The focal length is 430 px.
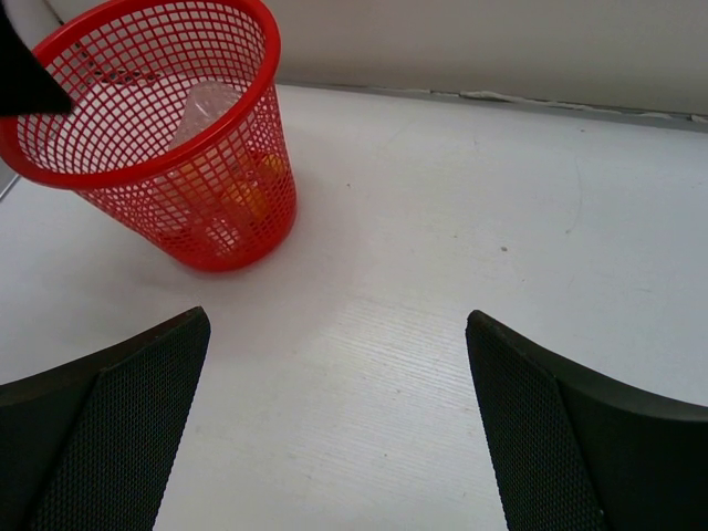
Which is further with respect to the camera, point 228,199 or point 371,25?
point 371,25

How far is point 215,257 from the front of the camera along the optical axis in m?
0.48

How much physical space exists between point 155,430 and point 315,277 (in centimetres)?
38.7

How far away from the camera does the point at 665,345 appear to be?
40.7 cm

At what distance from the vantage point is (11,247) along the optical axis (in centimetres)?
58.7

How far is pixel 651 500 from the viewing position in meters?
0.06

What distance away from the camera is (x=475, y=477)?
1.244ft

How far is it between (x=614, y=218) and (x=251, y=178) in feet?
1.29

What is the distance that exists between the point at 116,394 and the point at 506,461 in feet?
0.31

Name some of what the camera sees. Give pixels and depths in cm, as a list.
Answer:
- bin (144, 166): 32.1 cm

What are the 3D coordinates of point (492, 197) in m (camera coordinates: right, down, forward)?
(0.165, -0.089, 0.514)

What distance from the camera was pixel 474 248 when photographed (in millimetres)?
486

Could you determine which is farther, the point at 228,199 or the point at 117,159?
the point at 117,159

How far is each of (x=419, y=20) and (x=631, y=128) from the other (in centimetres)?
29.7

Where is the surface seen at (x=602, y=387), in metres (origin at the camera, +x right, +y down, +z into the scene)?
(0.047, 0.022, 0.082)

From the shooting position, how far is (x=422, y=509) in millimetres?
373

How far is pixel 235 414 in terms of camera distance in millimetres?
435

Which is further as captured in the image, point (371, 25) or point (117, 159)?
point (371, 25)
